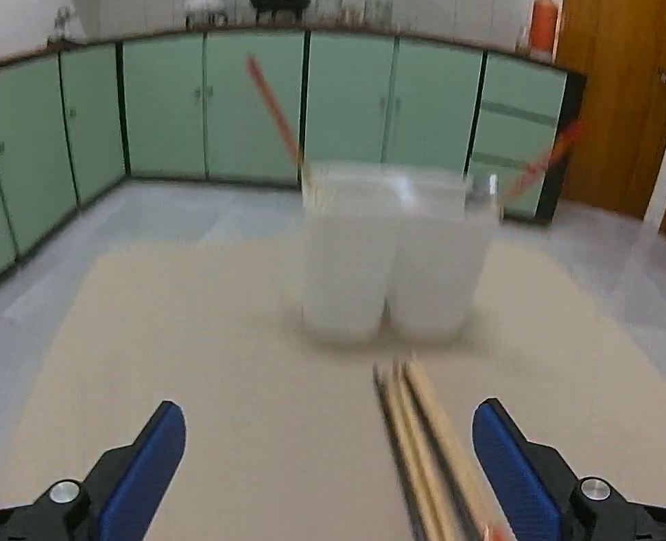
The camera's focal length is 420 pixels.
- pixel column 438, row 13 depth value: 1.837 metres
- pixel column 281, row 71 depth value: 1.638 metres
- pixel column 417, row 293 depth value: 0.329 metres
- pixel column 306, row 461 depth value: 0.241 metres
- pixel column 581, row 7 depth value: 1.639 metres
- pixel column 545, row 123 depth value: 1.563 metres
